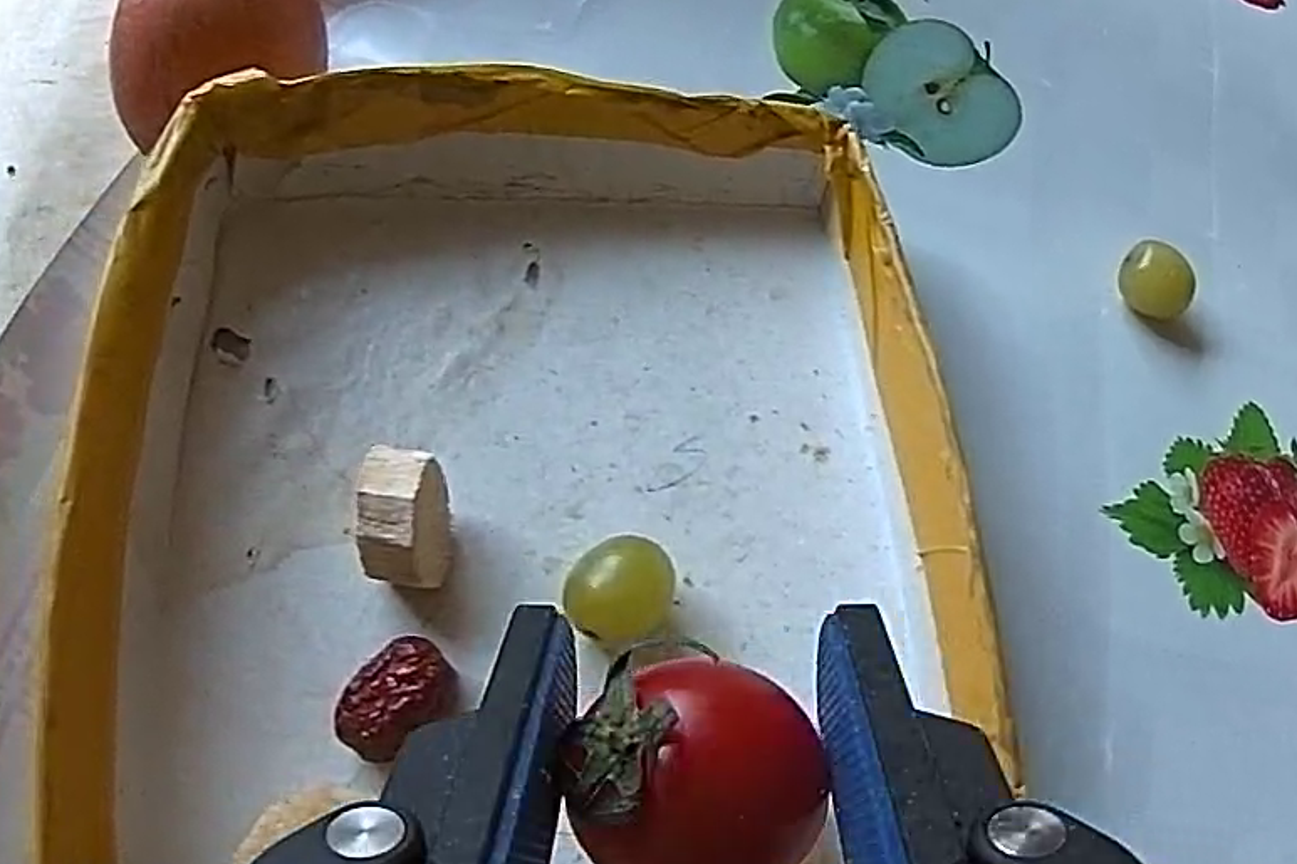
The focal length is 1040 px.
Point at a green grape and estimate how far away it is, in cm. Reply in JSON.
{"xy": [618, 598], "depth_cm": 22.2}
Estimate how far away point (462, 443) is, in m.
0.254
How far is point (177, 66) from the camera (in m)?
0.249
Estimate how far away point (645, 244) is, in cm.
29.3
